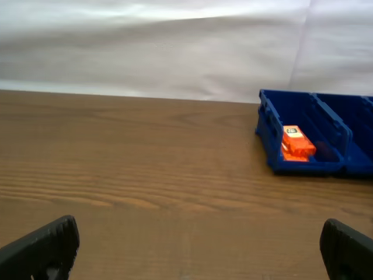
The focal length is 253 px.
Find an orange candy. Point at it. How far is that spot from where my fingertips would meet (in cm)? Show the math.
Where the fingertips would meet: at (194, 234), depth: about 9.6 cm
Orange candy: at (297, 144), depth: about 38.7 cm
Forward = object depth - fingertip depth = 38.7 - 9.6 = 29.1 cm
Right of the fingertips: about 15.8 cm
Down from the fingertips: about -3.0 cm
Straight-line distance = sqrt(forward^2 + right^2 + down^2) = sqrt(29.1^2 + 15.8^2 + (-3.0)^2) = 33.2 cm
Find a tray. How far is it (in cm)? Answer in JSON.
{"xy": [340, 140], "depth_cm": 36.5}
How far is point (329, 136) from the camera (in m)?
0.389
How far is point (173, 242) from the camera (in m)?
0.281
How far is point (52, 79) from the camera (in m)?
0.602
